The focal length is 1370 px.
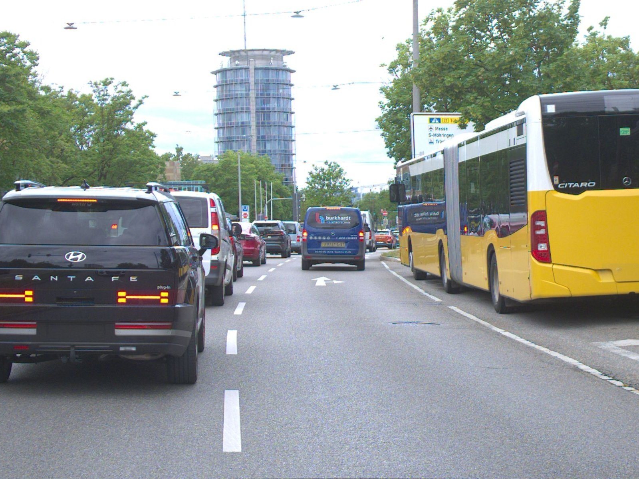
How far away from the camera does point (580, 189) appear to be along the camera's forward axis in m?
17.6

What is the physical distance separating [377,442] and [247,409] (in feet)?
5.84

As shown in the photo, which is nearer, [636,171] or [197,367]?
[197,367]

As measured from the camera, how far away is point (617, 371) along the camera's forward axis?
13.3 metres

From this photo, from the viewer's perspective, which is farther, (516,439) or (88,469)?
(516,439)

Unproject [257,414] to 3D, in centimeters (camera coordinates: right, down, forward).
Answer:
(-47, 133, 1047)

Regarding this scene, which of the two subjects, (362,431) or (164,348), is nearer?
(362,431)

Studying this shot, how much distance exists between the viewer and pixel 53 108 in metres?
79.6

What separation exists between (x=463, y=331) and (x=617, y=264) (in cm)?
218

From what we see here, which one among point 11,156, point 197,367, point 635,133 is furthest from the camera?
point 11,156

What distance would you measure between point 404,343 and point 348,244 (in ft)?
76.1

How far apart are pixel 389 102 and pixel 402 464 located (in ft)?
135

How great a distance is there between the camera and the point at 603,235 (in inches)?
694

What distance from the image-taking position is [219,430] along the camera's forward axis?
382 inches

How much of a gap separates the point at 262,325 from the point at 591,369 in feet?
19.9

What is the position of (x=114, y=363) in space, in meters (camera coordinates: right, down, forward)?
(-1.58, 0.95, 10.60)

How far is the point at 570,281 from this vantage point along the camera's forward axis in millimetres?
17666

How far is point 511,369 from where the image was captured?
13589mm

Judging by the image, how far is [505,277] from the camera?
2125cm

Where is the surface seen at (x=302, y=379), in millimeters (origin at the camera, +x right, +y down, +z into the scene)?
(-161, 1292, 12704)

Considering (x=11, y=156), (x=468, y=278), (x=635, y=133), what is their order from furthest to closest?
1. (x=11, y=156)
2. (x=468, y=278)
3. (x=635, y=133)

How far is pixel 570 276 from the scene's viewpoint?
58.0 feet

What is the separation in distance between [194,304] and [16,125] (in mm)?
64013
